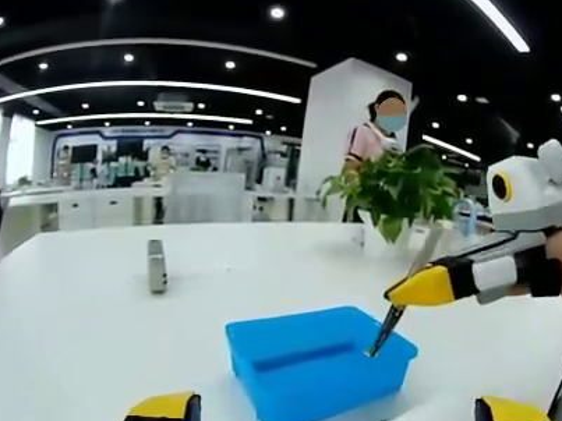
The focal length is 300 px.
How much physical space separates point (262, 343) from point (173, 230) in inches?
30.71

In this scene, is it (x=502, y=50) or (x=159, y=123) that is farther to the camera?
(x=159, y=123)

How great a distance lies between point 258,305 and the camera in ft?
1.491

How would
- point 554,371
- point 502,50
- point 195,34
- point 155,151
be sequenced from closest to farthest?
point 554,371, point 502,50, point 195,34, point 155,151

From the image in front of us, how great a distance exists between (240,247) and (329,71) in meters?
3.309

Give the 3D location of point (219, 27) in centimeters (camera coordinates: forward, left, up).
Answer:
(294.3, 82.0, 216.4)

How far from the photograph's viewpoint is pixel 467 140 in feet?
13.193

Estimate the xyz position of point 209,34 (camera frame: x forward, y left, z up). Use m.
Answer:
(3.105, 0.971, 2.183)

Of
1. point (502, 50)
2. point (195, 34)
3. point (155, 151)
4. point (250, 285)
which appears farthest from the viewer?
point (155, 151)

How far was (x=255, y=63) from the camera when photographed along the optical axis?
3927mm

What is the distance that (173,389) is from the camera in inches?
9.58

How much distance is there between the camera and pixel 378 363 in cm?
28.9

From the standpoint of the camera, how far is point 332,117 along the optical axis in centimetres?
331.3

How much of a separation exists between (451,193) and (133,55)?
439.5 cm

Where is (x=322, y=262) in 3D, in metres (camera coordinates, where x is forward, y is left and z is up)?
(0.715, -0.103, -0.130)

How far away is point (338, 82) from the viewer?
10.697ft

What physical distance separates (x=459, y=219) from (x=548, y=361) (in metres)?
0.518

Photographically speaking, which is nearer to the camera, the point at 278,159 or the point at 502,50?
the point at 502,50

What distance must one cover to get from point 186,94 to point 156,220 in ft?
9.162

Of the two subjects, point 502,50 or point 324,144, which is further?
point 324,144

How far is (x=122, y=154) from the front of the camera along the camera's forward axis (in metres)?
4.668

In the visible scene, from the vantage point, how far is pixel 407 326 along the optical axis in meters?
0.395

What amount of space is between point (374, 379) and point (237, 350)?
0.424 ft
